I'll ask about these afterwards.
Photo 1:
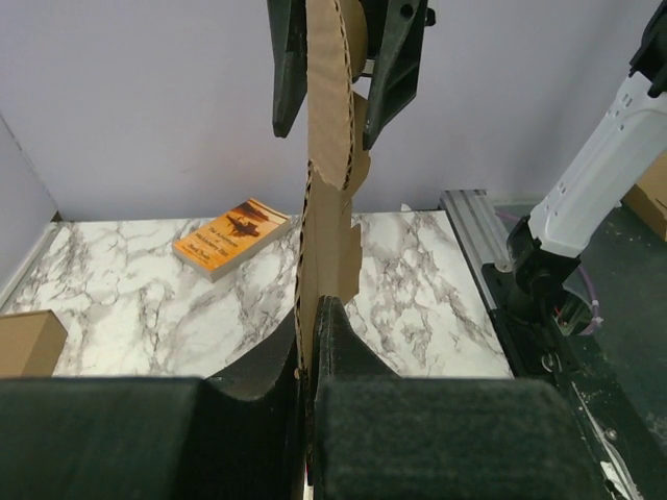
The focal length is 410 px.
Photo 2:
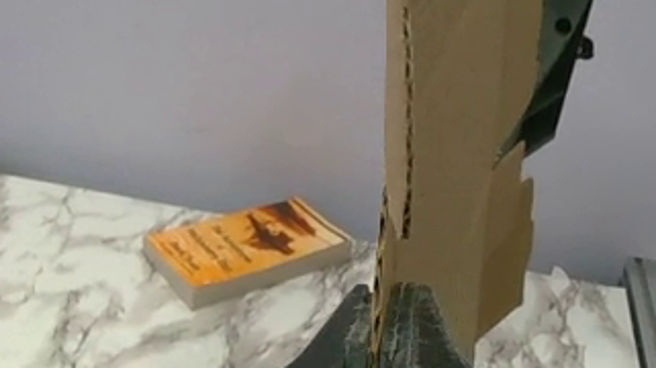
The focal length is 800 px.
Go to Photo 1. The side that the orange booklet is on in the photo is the left.
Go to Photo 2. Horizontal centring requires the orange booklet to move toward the right.
